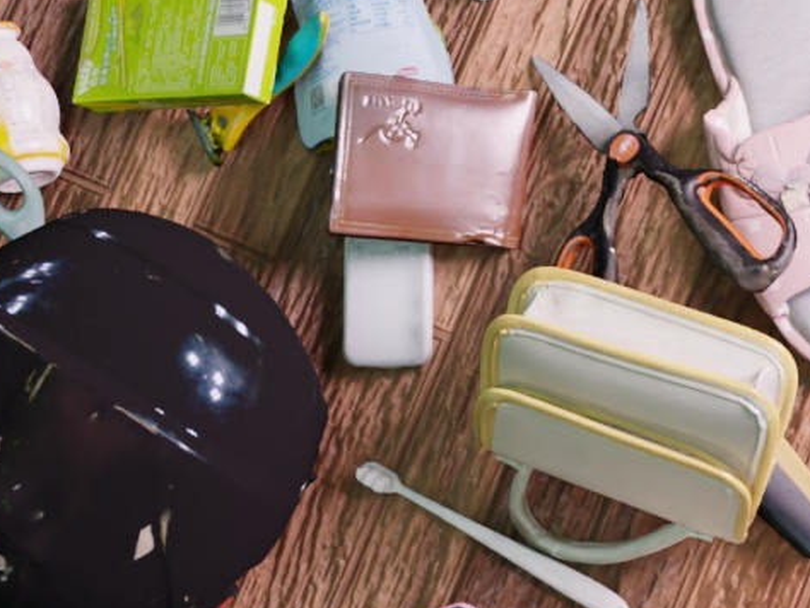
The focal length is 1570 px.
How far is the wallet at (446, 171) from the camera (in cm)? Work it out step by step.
Endpoints: (334, 153), (531, 172)
Physical size ~ 11.9 cm
Size in the image = sqrt((531 - 334)**2 + (172 - 153)**2) = 198 px
Distance = focal length * physical size / size in the image = 1570 * 11.9 / 198 = 94.4 cm
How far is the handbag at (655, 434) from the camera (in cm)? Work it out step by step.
Endpoints: (474, 412), (791, 412)
Physical size ~ 17.4 cm
Size in the image = 791 - 474 = 317 px
Distance = focal length * physical size / size in the image = 1570 * 17.4 / 317 = 86.2 cm
